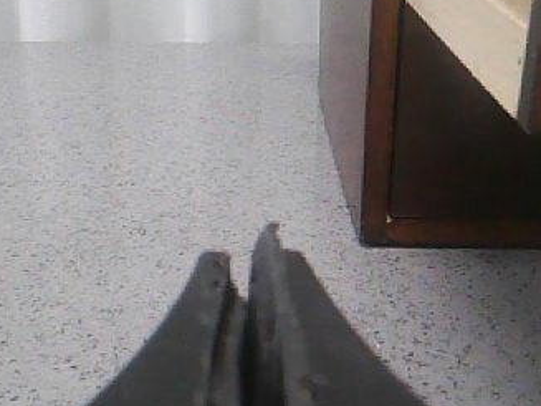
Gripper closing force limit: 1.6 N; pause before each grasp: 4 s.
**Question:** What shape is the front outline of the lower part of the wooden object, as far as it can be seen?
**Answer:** Roughly rectangular, with straight edges

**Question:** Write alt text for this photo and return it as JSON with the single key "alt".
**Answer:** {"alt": "Blurry dark gripper fingers above a speckled grey surface, beside a dark wooden unit with a light wood panel"}

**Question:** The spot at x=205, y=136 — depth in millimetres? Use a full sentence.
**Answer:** The z-distance from the camera to the spot at x=205, y=136 is 527 millimeters.

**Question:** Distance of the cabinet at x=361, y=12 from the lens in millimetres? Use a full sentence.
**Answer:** The cabinet at x=361, y=12 appears at a camera distance of 369 millimeters.

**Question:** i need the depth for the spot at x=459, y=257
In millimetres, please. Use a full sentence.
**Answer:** The camera sees the spot at x=459, y=257 at a depth of 372 millimeters.

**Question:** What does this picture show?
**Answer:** A dark gripper points out over a pale grey speckled surface, with part of a dark reddish-brown wooden piece of furniture standing on the right.

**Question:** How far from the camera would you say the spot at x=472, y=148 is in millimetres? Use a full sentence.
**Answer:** The spot at x=472, y=148 is at a depth of 359 millimeters.

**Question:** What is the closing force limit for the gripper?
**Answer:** 1.6 N

